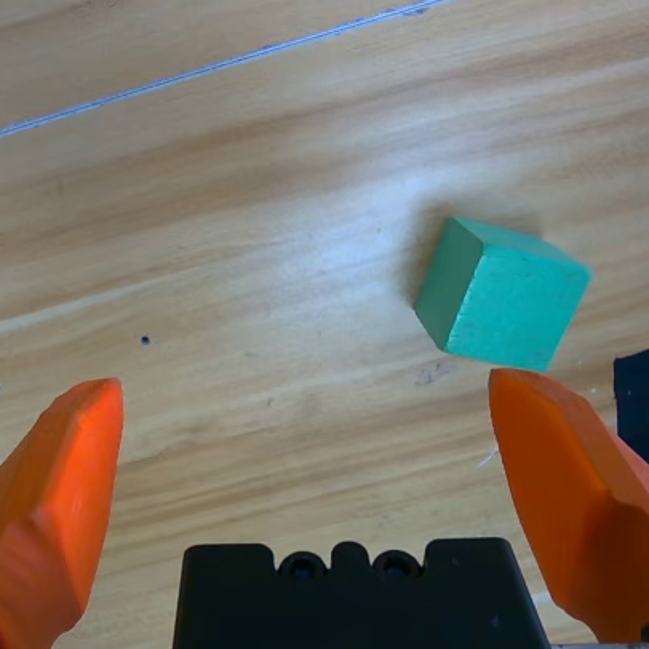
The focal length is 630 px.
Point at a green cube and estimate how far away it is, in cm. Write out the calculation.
Location: (502, 293)
Opposite edges: (429, 271), (569, 322)
Apparent span = sqrt((569 - 429)^2 + (322 - 271)^2) = 149 px
Real span: about 5.3 cm
Depth = focal length * real span / apparent span = 630 * 5.3 / 149 = 22.4 cm
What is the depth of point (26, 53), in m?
0.209
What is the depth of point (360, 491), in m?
0.294
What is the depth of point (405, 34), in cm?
21.1
